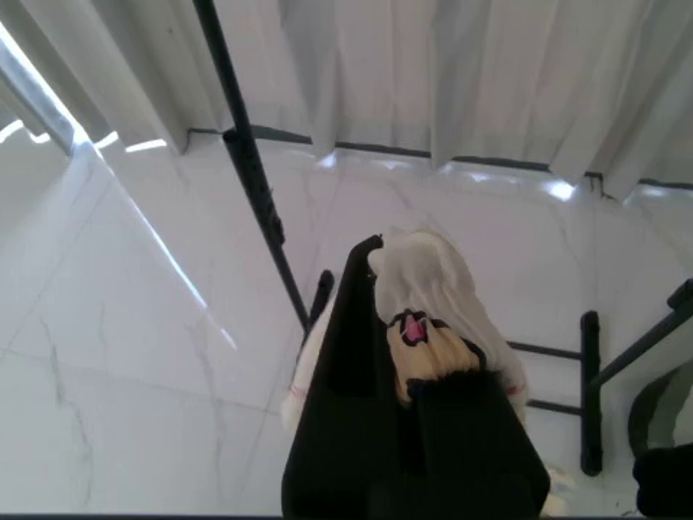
| 3D distance between the surface at (129, 54) and the surface at (510, 221) | 4.1 ft |
| sensor-to-surface at (158, 234) distance | 4.9 ft |
| point-to-point distance the surface at (328, 179)–the surface at (686, 405) | 3.7 ft |
| foreground pick, the surface at (510, 221) vs the surface at (74, 397) | The surface at (74, 397) |
| nearest pick (the surface at (686, 405), the surface at (129, 54)) | The surface at (686, 405) |
| camera depth of the surface at (328, 179) | 5.1 ft |
